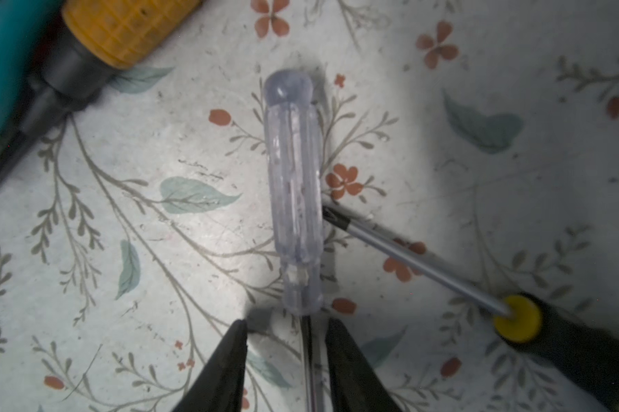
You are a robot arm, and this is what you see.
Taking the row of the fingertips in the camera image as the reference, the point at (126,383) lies below it.
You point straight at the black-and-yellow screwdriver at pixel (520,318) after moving 8 cm to the right and 2 cm up.
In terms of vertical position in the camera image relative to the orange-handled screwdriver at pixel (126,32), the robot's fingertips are further down.
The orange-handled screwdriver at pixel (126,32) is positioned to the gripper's left.
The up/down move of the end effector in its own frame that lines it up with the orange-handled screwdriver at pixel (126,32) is 10 cm up.
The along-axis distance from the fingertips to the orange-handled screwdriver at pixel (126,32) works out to 2 cm.
